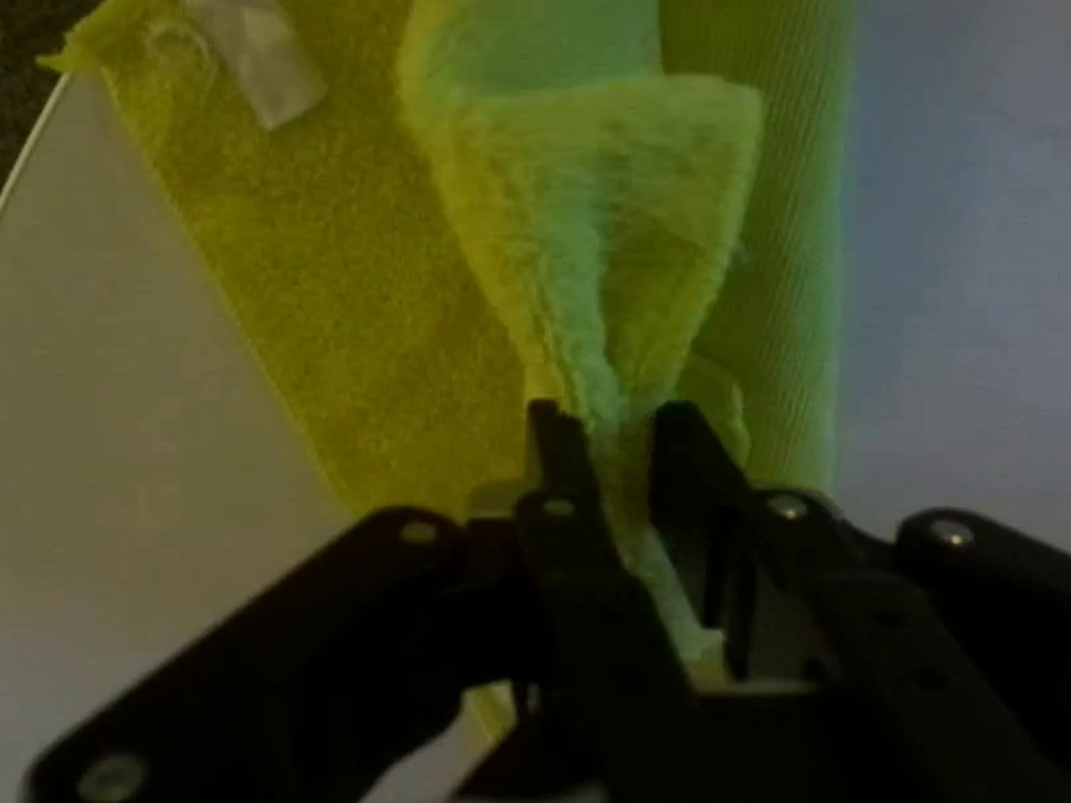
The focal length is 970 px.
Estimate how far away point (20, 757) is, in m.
0.409
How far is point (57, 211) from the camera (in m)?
0.266
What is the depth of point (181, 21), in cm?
23.3
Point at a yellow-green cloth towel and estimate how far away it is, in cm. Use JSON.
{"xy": [308, 203], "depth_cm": 25.5}
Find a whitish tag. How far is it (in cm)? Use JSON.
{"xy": [238, 15], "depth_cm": 23.0}
